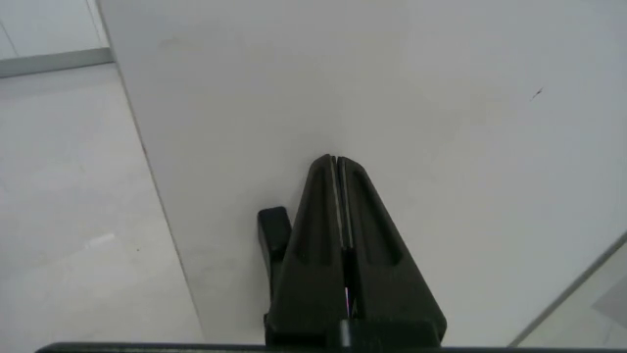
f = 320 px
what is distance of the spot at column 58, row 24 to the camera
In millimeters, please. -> 1366 millimetres
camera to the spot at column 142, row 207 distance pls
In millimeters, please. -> 1056 millimetres
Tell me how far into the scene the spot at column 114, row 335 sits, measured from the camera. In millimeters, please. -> 724 millimetres
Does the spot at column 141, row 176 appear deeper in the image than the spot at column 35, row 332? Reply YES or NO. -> YES
